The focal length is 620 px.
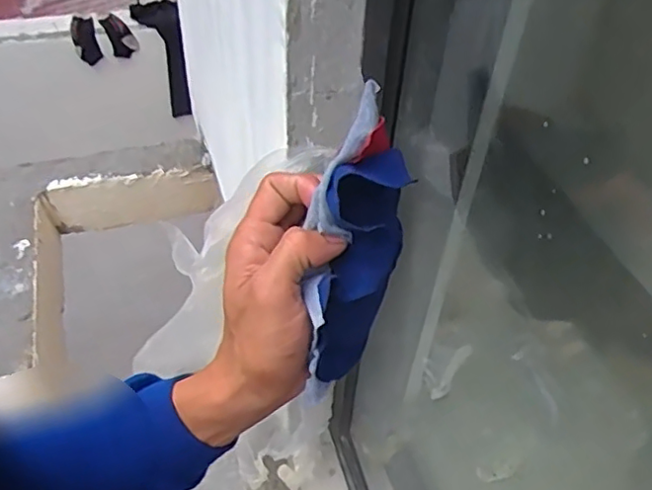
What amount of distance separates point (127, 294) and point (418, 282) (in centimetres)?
125.4

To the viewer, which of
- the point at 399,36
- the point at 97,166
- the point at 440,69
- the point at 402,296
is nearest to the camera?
the point at 399,36

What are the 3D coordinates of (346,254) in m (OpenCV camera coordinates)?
(0.011, 0.005, 0.333)

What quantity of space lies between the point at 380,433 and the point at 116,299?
1.075m

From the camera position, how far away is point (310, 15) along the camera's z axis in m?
0.404

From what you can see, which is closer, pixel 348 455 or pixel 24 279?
pixel 348 455

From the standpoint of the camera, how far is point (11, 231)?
4.588 ft

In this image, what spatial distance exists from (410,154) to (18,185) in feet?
4.221

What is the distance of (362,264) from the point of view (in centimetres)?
33.5

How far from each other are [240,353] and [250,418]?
0.047m

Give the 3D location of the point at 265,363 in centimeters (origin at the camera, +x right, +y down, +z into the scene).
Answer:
(-3.1, 6.0, 31.9)

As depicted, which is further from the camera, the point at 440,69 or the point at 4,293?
the point at 4,293

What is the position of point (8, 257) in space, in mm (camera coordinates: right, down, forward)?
(-702, 27, 1378)

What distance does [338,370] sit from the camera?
1.158 feet

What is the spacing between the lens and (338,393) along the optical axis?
731 mm

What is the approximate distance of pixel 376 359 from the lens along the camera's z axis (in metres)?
0.677

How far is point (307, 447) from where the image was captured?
2.621ft

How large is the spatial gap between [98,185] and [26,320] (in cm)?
42.3

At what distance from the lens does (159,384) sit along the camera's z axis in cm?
37.3

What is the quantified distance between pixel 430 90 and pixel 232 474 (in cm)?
70.8

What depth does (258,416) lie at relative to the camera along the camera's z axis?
0.354 meters

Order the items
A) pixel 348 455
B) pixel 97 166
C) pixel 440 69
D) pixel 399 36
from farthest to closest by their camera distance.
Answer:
pixel 97 166
pixel 348 455
pixel 440 69
pixel 399 36
